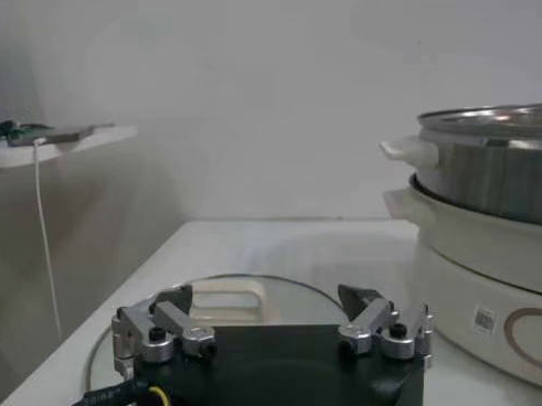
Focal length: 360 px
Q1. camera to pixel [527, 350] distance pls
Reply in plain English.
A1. The photo places pixel [527, 350] at a depth of 30.1 centimeters.

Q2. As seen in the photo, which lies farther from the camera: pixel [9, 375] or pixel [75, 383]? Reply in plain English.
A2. Out of pixel [9, 375] and pixel [75, 383], the one further from the camera is pixel [9, 375].

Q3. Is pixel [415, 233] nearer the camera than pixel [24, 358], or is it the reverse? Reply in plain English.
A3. Checking pixel [415, 233] against pixel [24, 358], the one with less depth is pixel [415, 233].

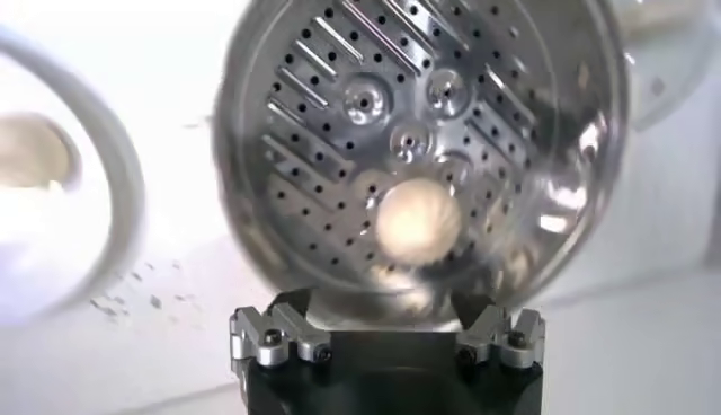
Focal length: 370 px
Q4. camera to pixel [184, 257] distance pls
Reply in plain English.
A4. The photo places pixel [184, 257] at a depth of 46.5 centimeters.

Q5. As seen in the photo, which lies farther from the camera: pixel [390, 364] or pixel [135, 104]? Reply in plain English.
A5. Out of pixel [390, 364] and pixel [135, 104], the one further from the camera is pixel [135, 104].

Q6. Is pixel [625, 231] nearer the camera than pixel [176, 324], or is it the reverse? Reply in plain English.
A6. Checking pixel [625, 231] against pixel [176, 324], the one with less depth is pixel [176, 324].

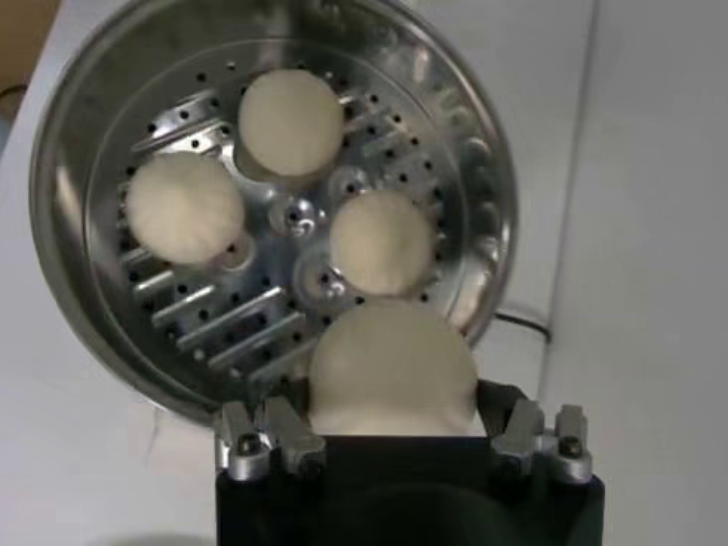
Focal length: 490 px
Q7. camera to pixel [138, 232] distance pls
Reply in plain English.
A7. The photo places pixel [138, 232] at a depth of 31.7 centimeters.

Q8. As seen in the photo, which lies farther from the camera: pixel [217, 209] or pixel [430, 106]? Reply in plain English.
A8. Out of pixel [217, 209] and pixel [430, 106], the one further from the camera is pixel [430, 106].

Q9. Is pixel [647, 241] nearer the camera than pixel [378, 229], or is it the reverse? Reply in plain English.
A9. Checking pixel [647, 241] against pixel [378, 229], the one with less depth is pixel [378, 229].

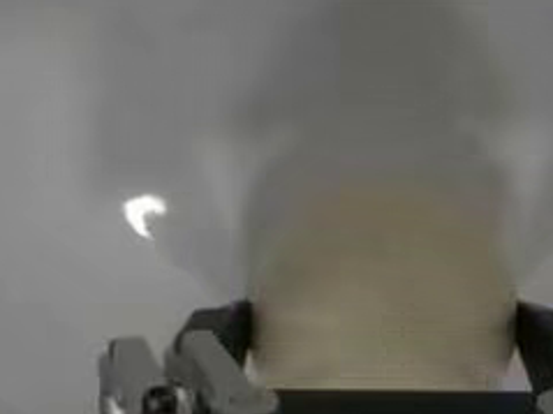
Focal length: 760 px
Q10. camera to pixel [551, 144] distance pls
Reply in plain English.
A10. The photo places pixel [551, 144] at a depth of 23.3 centimeters.

